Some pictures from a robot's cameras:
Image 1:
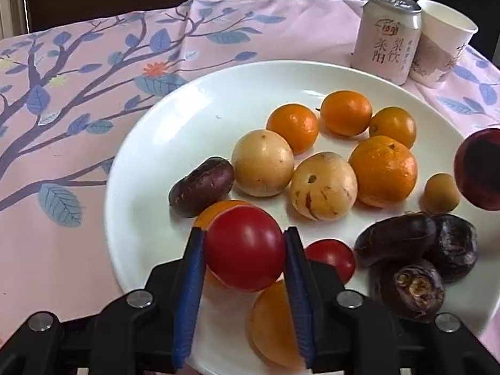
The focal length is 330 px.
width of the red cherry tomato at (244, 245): 0.03m
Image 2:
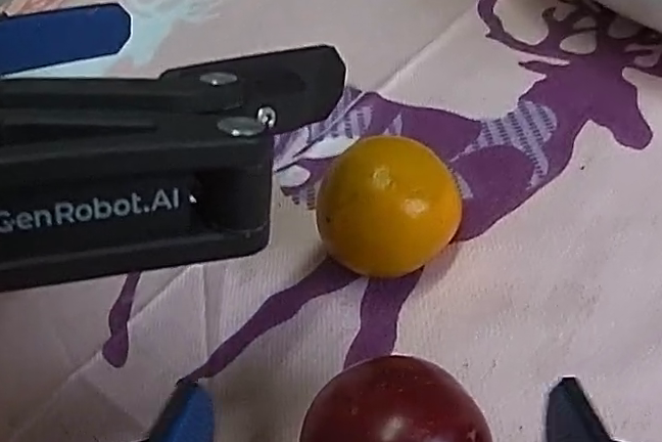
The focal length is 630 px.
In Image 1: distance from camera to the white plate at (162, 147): 0.22m
